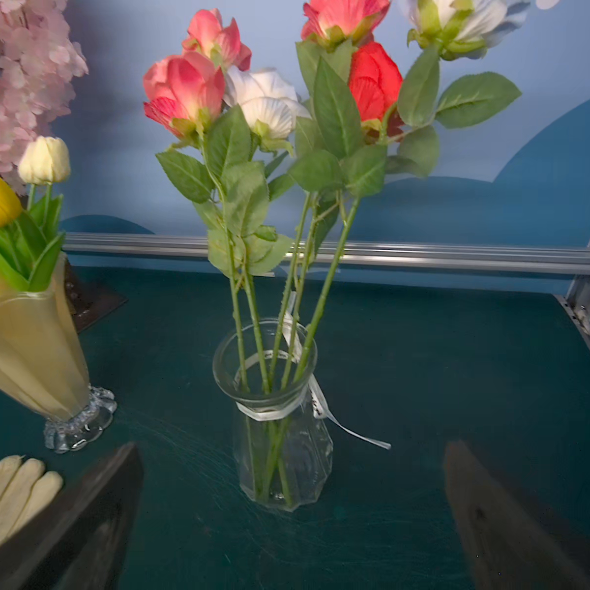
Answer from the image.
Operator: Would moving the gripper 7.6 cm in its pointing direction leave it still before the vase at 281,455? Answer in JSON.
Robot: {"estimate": true}
